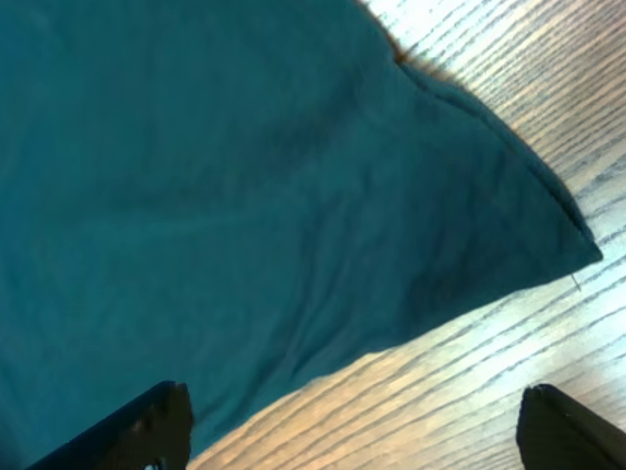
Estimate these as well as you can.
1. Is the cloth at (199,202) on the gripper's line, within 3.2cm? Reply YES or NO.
NO
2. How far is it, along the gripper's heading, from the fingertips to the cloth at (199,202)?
Roughly 15.1cm
